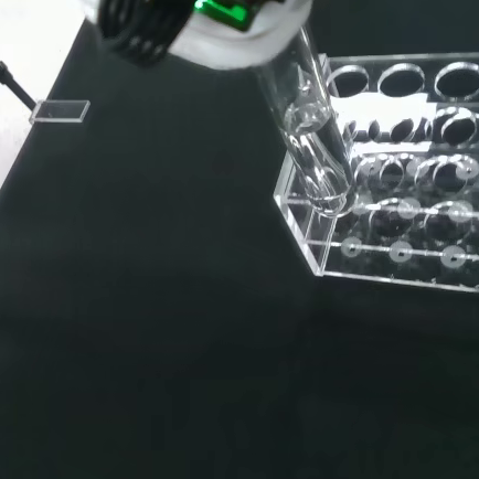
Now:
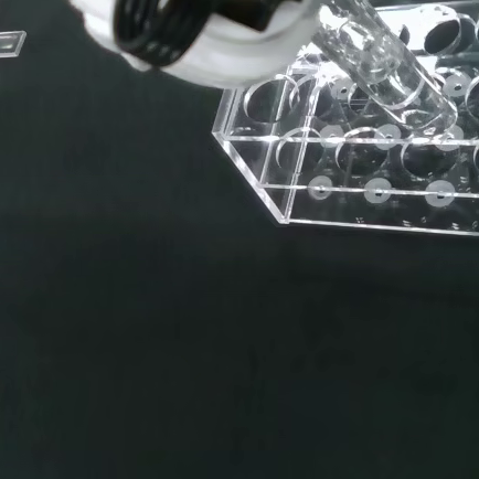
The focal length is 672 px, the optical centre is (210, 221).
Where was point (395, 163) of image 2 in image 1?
[416, 230]
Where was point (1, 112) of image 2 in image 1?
[66, 168]
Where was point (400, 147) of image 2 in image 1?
[421, 217]
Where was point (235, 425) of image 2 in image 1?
[274, 445]
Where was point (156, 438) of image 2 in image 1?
[203, 455]
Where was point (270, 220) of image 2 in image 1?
[308, 271]
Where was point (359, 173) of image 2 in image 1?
[385, 235]
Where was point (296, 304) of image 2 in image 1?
[329, 343]
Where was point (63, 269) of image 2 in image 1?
[120, 306]
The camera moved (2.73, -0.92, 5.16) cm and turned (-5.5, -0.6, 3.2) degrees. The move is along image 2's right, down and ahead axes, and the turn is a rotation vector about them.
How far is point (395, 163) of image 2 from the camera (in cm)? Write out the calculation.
In image 1: (416, 230)
Lens distortion: small
With the camera's turn undone = (416, 230) rotated by (5.5, 0.6, -3.2) degrees = (423, 153)
Shift in x = 423 - 395 = 28 px
Pixels from centre = 423 - 210 = 213 px
Depth = (focal length * move right - pixels from centre * move ahead) / shift = (672 * 2.73 - 213 * 5.16) / 28 = (1834.56 - 1099.08) / 28 = 735.48 / 28 = 26.3 cm
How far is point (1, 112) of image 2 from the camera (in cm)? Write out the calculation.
In image 1: (66, 168)
Lens distortion: small
With the camera's turn undone = (66, 168) rotated by (5.5, 0.6, -3.2) degrees = (67, 111)
Shift in x = 67 - 1 = 66 px
Pixels from centre = 67 - 210 = -143 px
Depth = (focal length * move right - pixels from centre * move ahead) / shift = (672 * 2.73 - (-143) * 5.16) / 66 = (1834.56 - (-737.88)) / 66 = 2572.44 / 66 = 39.0 cm
